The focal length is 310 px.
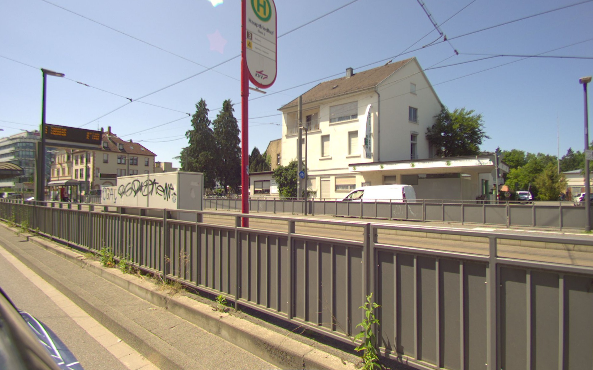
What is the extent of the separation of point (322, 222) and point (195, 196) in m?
9.02

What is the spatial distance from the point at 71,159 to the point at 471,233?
310 ft

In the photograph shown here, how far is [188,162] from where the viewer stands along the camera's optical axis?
45.6 m

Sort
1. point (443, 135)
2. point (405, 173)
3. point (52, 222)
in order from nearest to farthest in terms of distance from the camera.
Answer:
point (52, 222) < point (405, 173) < point (443, 135)

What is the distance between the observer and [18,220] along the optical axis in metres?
10.3

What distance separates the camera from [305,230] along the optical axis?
40.7ft

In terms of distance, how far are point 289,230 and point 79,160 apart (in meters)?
81.9

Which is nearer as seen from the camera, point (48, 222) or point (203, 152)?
point (48, 222)

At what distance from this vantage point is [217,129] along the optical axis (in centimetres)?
5200

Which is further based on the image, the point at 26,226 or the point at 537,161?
the point at 537,161

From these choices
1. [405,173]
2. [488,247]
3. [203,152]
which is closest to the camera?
[488,247]

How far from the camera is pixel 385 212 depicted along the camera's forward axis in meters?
13.7

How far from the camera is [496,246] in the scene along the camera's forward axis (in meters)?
8.32

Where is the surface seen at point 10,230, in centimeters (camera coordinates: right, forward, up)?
(-902, 990, -146)

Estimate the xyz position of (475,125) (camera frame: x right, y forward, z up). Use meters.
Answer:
(16.85, 28.31, 5.20)

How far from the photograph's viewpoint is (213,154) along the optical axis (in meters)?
49.2

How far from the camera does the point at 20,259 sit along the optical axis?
251 inches

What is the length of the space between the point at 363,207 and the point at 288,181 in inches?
685

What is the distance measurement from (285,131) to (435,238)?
24.5 metres

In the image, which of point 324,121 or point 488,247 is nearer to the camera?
point 488,247

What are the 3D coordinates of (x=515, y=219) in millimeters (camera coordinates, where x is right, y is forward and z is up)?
(7741, 10666, -1216)

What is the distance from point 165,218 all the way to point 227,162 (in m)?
47.2

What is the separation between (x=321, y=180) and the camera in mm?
29414
